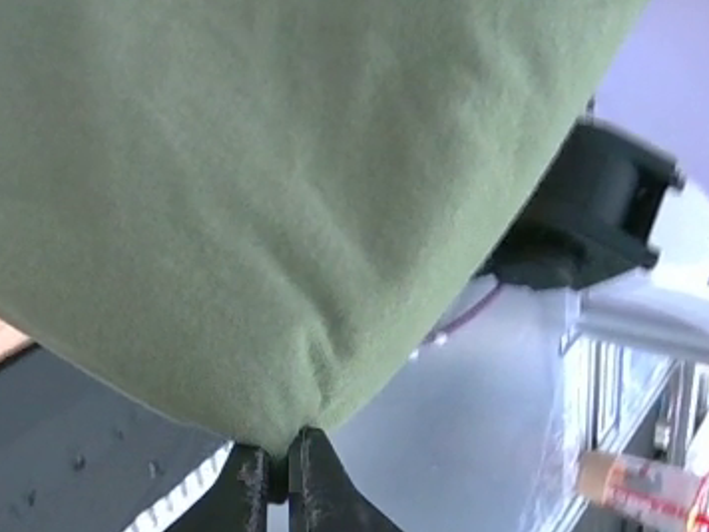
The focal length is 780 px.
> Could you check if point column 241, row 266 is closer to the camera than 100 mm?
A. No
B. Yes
A.
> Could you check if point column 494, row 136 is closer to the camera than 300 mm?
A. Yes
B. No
A.
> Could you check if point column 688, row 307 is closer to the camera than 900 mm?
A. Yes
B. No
A.
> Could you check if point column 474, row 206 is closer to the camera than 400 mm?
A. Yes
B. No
A.
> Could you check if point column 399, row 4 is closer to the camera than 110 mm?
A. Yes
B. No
B.
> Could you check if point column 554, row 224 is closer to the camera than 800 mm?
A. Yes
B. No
A.
